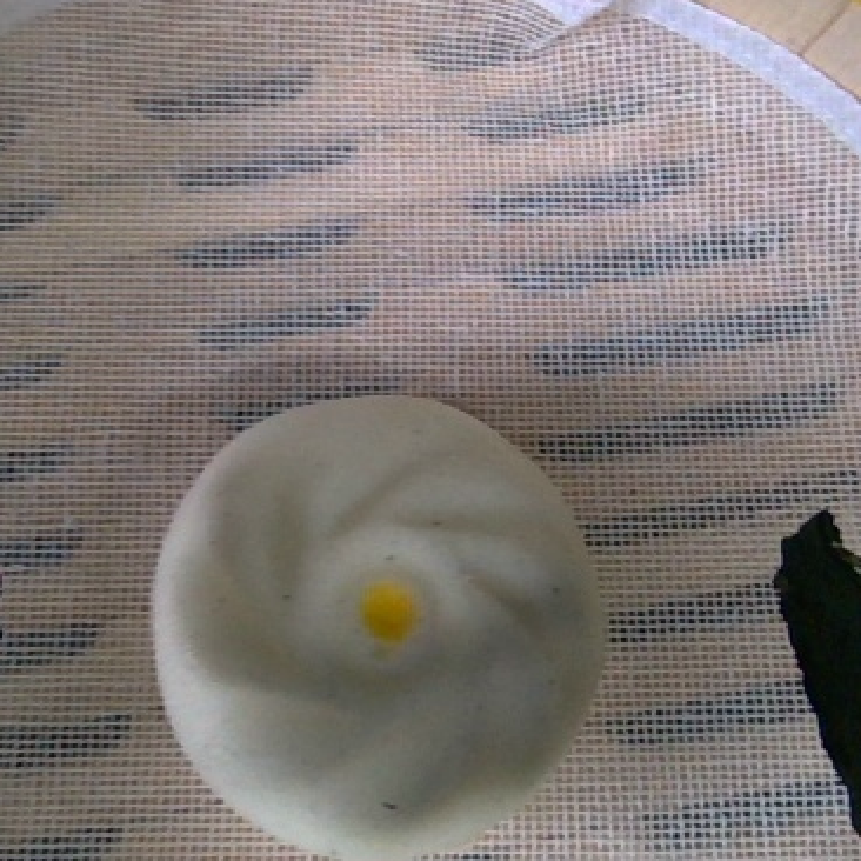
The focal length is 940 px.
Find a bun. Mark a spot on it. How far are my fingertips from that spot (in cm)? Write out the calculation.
Where the fingertips would meet: at (379, 565), depth ≈ 10.2 cm
Bun: at (377, 619), depth ≈ 10.0 cm
Ahead = object depth − fingertip depth = 10.0 − 10.2 = -0.2 cm
Right of the fingertips ≈ 0.0 cm
Down from the fingertips ≈ 0.6 cm
Straight-line distance = √(ahead² + right² + down²) = √((-0.2)² + 0.0² + 0.6²) = 0.6 cm
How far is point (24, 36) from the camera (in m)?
0.138
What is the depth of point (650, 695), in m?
0.132
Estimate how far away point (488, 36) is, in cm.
15.1
